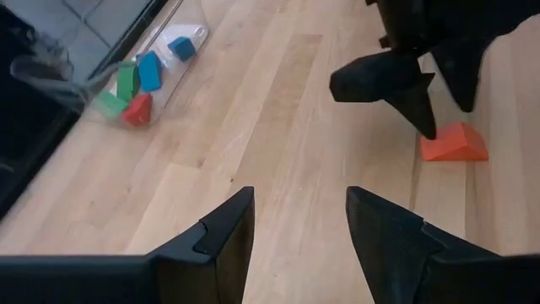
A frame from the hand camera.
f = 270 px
In a left-to-right scan of the image, is the green block at pixel [128, 73] met before or after the midpoint?
Before.
If this photo were mirrored side-to-side, on which side of centre would the red block at pixel [136, 115] be: left or right?
Right.
Once the picture is rotated 180 degrees, which would have the smaller top-origin y pixel value, the red block at pixel [136, 115] or the cyan block at pixel [182, 47]?
The red block.
Dragging the cyan block at pixel [182, 47] to the right in the image: away from the centre or toward the centre?
Toward the centre.
To get the cyan block at pixel [182, 47] out of the picture by the longest sideways route, do I slide it left or right?
Right.
